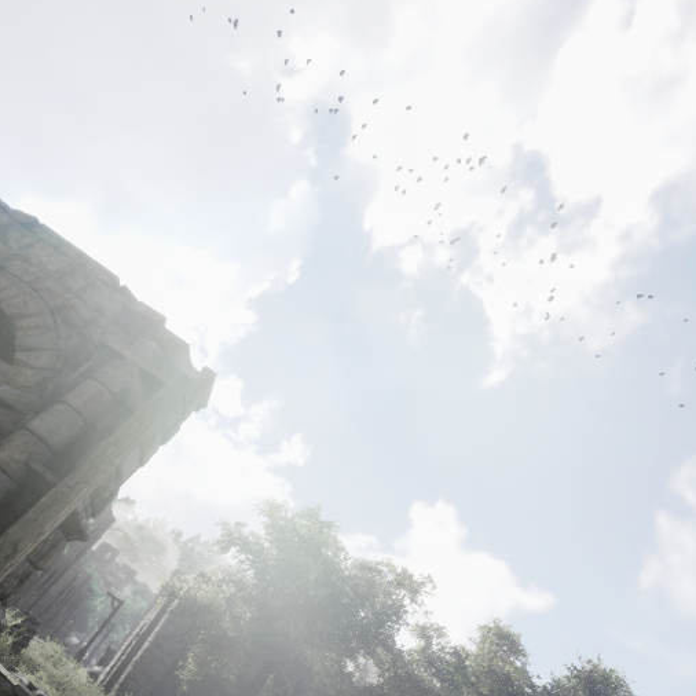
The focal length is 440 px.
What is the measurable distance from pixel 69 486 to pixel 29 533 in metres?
0.60

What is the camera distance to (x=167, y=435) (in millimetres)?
10113

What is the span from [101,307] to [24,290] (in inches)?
53.5

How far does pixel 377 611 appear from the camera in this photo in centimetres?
1460

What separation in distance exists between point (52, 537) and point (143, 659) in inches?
606

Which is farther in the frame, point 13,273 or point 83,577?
point 83,577

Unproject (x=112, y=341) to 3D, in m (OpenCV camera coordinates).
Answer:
(-3.60, -0.10, 6.73)

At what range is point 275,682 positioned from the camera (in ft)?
48.1

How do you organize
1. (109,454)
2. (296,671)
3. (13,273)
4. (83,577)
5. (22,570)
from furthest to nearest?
1. (83,577)
2. (296,671)
3. (13,273)
4. (22,570)
5. (109,454)

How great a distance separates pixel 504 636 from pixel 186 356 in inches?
482

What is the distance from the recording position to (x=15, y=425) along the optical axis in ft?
23.8

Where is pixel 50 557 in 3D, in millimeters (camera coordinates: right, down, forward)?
(-5521, 3882, 8202)

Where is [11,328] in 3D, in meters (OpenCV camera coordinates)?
(-6.43, -0.38, 8.44)

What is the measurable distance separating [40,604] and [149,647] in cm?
4811

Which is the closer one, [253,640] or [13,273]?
[13,273]

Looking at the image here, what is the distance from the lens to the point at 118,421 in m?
7.91

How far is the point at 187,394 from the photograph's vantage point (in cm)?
665

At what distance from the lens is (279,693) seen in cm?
1316

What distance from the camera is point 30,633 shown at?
12733mm

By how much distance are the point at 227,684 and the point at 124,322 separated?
1921 cm

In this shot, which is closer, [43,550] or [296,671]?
[43,550]

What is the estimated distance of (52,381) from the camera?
25.8ft

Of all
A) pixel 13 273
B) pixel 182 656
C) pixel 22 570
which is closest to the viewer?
pixel 22 570
